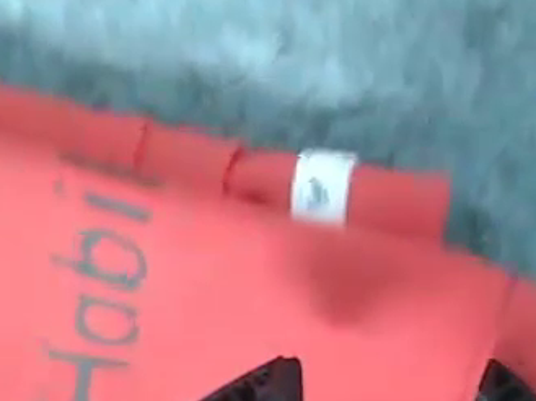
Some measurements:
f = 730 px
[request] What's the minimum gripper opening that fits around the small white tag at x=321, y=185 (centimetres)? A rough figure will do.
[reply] Approximately 1 cm.
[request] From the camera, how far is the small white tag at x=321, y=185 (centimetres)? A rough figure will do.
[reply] Its depth is about 13 cm.
